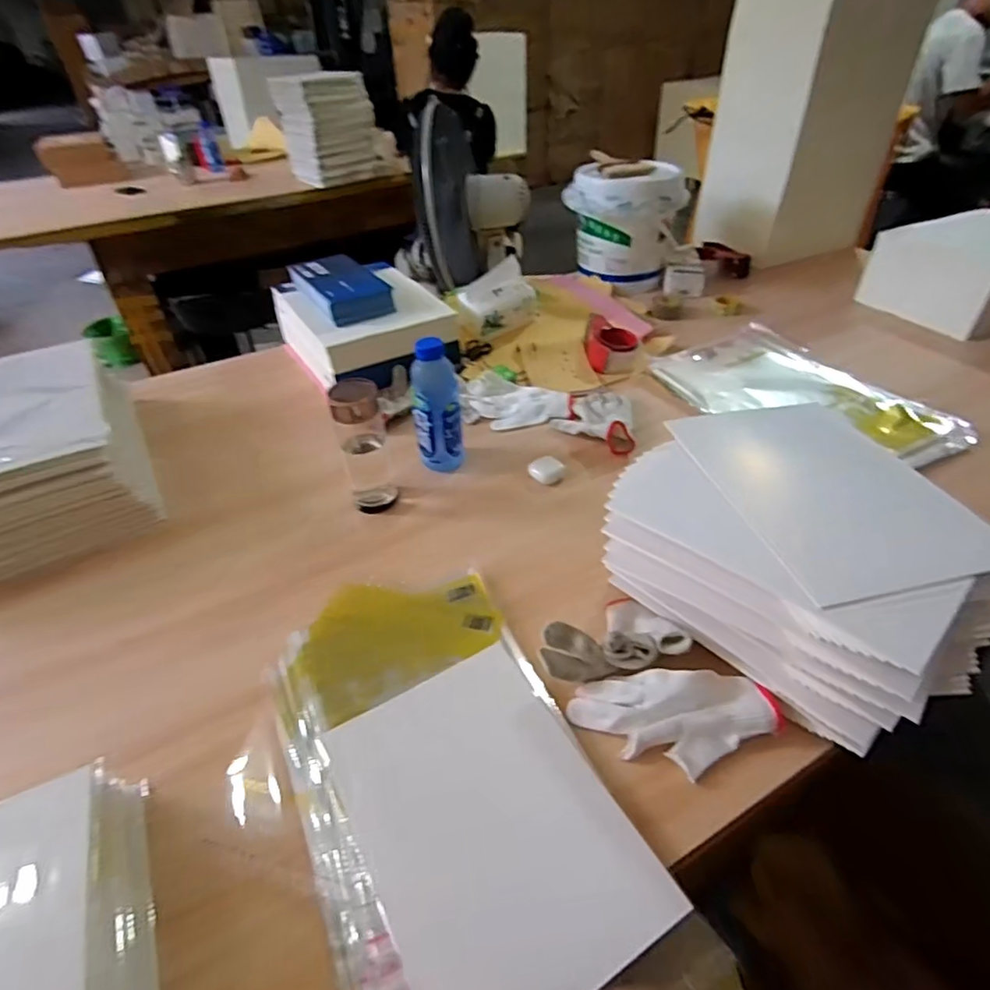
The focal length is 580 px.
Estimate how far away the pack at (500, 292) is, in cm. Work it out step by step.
Edges: (463, 325), (531, 285)
Real size ≈ 16.5 cm
Size in the image = √((531 − 463)² + (325 − 285)²) = 79 px
Distance from the camera = focal length × real size / size in the image = 580 × 16.5 / 79 = 121.1 cm
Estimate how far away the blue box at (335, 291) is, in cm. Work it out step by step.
Edges: (288, 268), (395, 311)
Real size ≈ 22.3 cm
Size in the image = √((395 − 288)² + (311 − 268)²) = 115 px
Distance from the camera = focal length × real size / size in the image = 580 × 22.3 / 115 = 112.5 cm
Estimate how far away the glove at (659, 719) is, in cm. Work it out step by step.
Edges: (576, 689), (773, 732)
Real size ≈ 19.4 cm
Size in the image = √((773 − 576)² + (732 − 689)²) = 202 px
Distance from the camera = focal length × real size / size in the image = 580 × 19.4 / 202 = 55.7 cm
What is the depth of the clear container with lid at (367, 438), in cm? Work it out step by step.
Edges: (349, 378), (376, 513)
Real size ≈ 19.1 cm
Size in the image = √((376 − 349)² + (513 − 378)²) = 138 px
Distance from the camera = focal length × real size / size in the image = 580 × 19.1 / 138 = 80.3 cm
